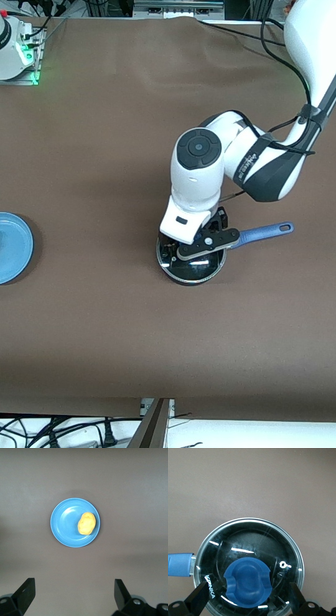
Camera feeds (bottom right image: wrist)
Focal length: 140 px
> What planar move lines the claw up with the blue knob at (248, 583), no forward motion? [centimeters] Format: JSON Positive means right and down.
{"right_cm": -0.1, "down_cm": -0.2}
> Depth estimate for the blue knob at (248, 583), please. [centimeters] Format: JSON
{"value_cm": 16.4}
